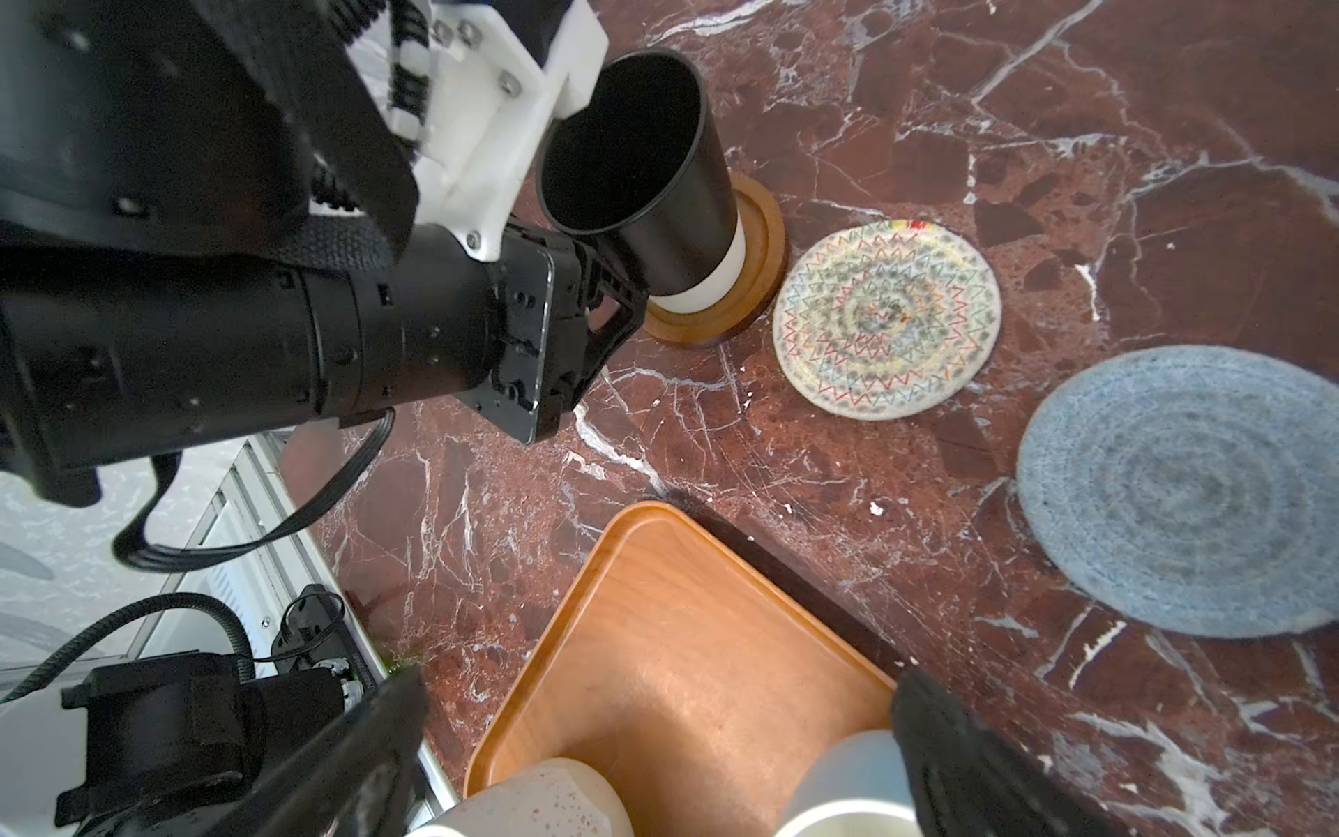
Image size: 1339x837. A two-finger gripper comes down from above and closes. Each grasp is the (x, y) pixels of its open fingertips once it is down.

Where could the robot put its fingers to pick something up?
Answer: [[591, 524], [609, 595]]

